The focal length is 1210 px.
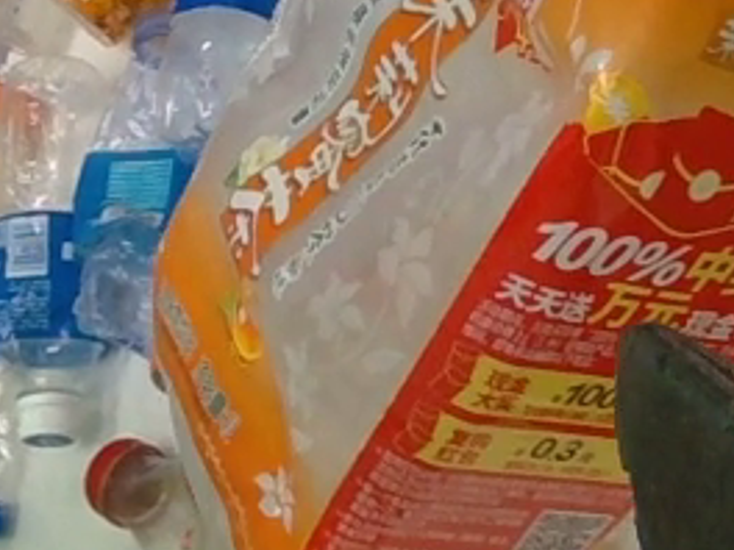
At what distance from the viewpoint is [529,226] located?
0.515 feet

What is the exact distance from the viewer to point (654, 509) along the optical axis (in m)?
0.135

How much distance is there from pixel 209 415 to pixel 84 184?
1.427 feet

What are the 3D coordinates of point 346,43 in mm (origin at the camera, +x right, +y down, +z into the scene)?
(-4, -39, 202)

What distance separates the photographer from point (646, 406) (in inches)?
5.51

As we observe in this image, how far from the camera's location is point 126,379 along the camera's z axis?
62.4 centimetres

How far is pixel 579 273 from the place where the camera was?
0.530 feet

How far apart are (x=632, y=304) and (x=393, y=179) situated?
40 millimetres

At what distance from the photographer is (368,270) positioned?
180mm

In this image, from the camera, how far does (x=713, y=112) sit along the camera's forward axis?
0.493 ft

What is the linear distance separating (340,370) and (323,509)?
0.024 metres

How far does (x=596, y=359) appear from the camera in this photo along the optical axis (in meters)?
0.174

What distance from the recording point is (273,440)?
0.197 m

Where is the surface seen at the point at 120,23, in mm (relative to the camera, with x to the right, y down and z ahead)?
(-136, -139, 652)

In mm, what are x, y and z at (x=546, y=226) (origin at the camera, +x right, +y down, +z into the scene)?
(23, -6, 156)
